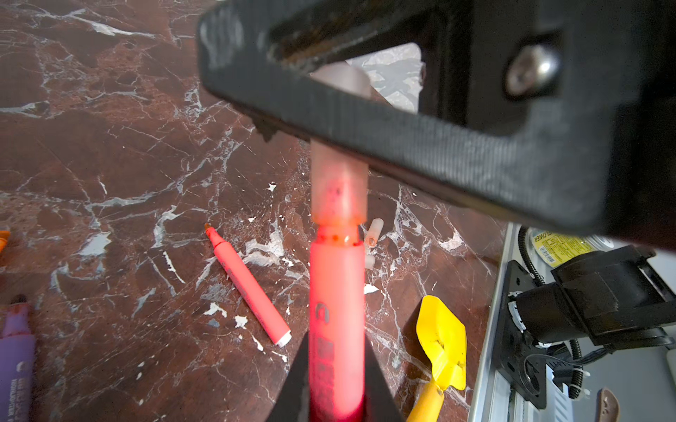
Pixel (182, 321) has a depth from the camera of 18 centimeters.
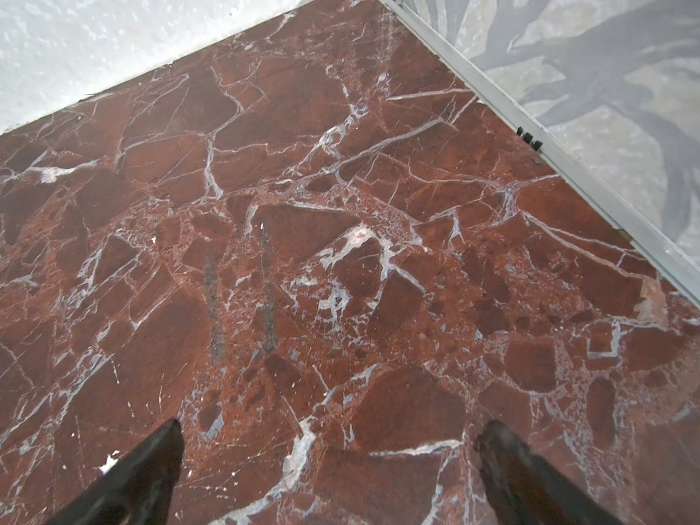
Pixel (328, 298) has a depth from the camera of 23 centimeters.
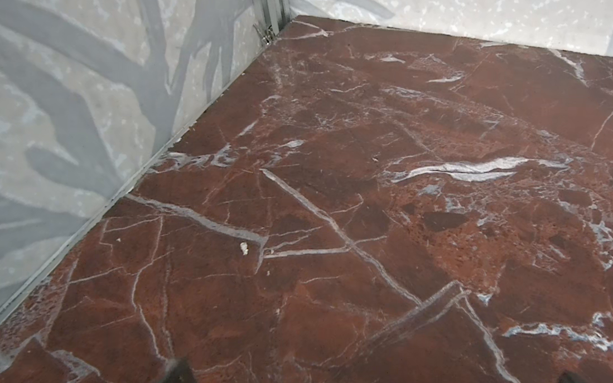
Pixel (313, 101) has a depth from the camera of 32 centimeters.
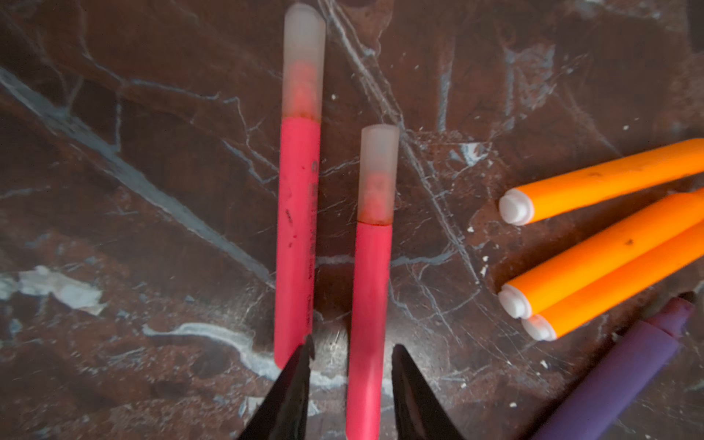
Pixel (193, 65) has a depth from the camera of 10 centimeters.
